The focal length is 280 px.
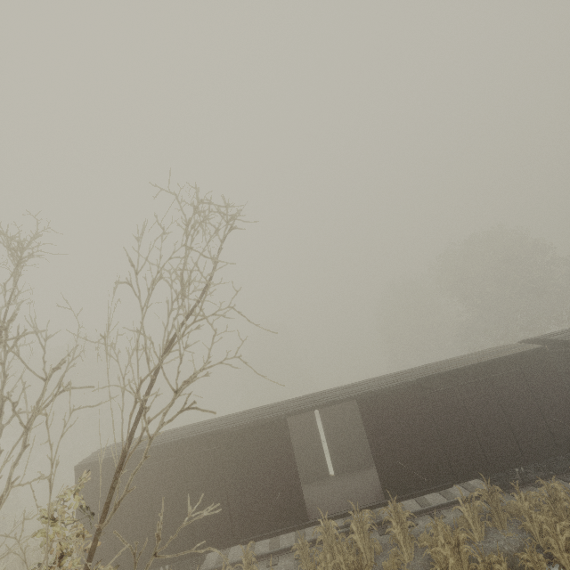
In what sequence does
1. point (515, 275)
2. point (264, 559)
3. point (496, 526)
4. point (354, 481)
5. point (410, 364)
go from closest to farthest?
1. point (496, 526)
2. point (264, 559)
3. point (354, 481)
4. point (515, 275)
5. point (410, 364)

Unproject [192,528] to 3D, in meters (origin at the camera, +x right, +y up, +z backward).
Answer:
(-3.17, -8.37, -9.80)

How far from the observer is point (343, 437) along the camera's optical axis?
44.6 ft

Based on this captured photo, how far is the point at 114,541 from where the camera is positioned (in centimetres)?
973

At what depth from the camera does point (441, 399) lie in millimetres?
10891

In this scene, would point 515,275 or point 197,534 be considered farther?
point 515,275

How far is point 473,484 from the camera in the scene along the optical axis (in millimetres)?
12047

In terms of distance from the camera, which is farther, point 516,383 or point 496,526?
point 516,383

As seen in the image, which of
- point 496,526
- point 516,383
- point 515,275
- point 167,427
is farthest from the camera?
point 167,427

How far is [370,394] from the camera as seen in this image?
10.8 m

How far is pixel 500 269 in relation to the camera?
33156 millimetres

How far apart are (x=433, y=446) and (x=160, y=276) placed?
11.2 metres

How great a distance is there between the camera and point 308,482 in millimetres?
13070

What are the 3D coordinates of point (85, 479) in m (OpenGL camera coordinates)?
(-3.65, -3.55, -5.20)

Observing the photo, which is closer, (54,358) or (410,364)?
(54,358)

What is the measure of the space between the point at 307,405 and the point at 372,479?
446 cm
